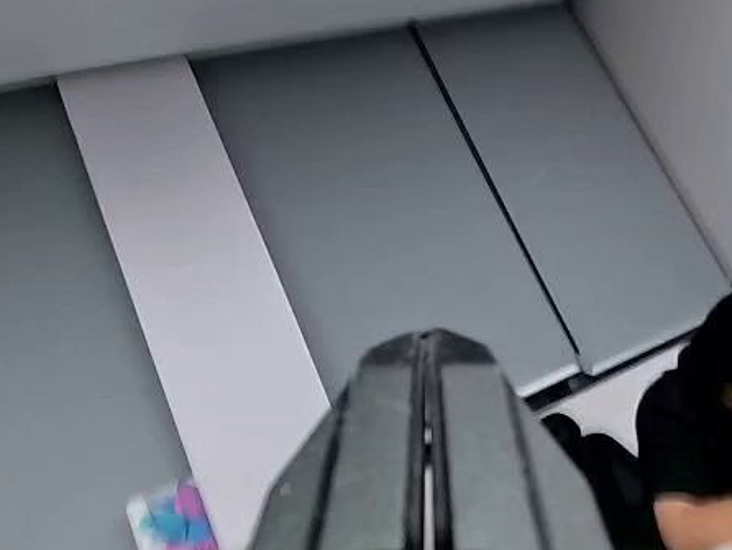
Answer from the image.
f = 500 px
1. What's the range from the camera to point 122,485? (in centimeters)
About 145.3 centimeters from the camera.
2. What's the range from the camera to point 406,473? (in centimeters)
About 5.8 centimeters from the camera.
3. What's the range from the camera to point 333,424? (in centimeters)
About 6.7 centimeters from the camera.
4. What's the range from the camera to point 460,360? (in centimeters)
About 7.5 centimeters from the camera.
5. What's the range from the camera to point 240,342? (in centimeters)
About 163.4 centimeters from the camera.
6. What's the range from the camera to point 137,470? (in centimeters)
About 147.2 centimeters from the camera.
